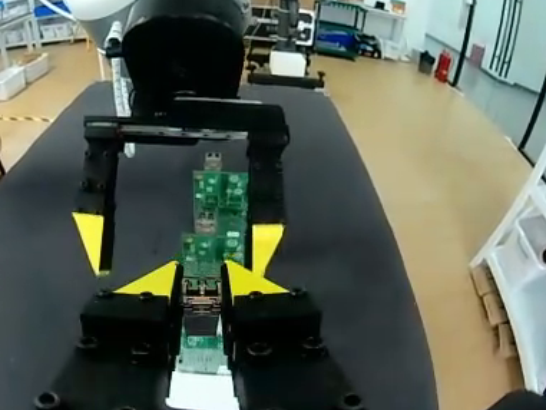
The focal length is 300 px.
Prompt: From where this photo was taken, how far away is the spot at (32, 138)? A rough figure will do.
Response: 67 in

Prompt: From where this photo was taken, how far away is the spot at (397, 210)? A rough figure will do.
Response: 64 in

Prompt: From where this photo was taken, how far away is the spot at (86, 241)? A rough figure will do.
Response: 6 in

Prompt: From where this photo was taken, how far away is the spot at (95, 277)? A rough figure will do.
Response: 13 in

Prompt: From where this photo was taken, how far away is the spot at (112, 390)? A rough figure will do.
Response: 2 in

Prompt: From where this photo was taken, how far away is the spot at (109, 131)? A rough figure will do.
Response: 7 in

